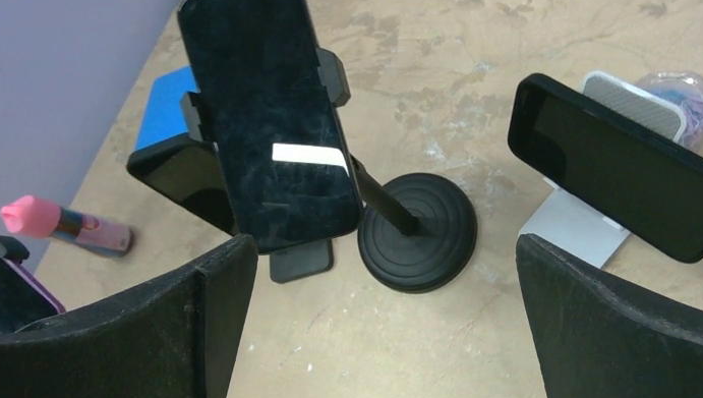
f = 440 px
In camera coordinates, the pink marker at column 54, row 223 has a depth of 50.8 centimeters.
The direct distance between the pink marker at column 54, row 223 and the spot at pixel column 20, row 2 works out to 32.4 centimeters.
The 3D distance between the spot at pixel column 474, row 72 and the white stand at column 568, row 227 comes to 18.8 centimeters.
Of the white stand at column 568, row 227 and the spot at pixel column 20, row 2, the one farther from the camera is the spot at pixel column 20, row 2.
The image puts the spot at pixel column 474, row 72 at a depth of 44.1 centimeters.
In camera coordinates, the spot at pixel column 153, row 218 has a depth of 58.5 centimeters.
